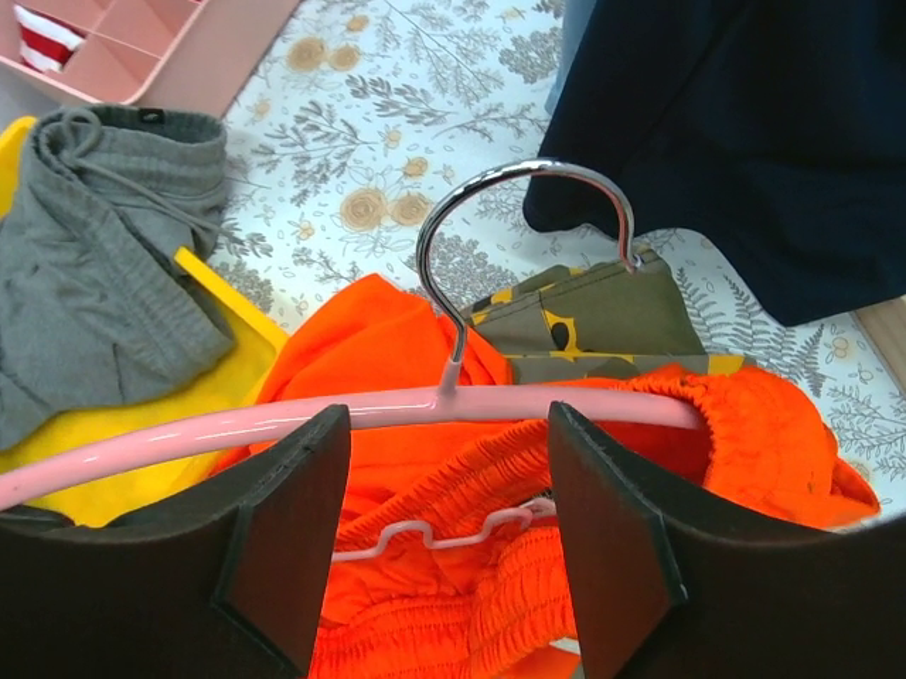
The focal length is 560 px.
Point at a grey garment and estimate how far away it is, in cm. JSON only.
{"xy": [99, 269], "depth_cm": 42.7}
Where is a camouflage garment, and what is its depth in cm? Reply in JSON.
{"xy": [595, 304], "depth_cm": 35.3}
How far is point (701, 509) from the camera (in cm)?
7.8
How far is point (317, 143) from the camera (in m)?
0.488
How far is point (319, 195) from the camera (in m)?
0.472
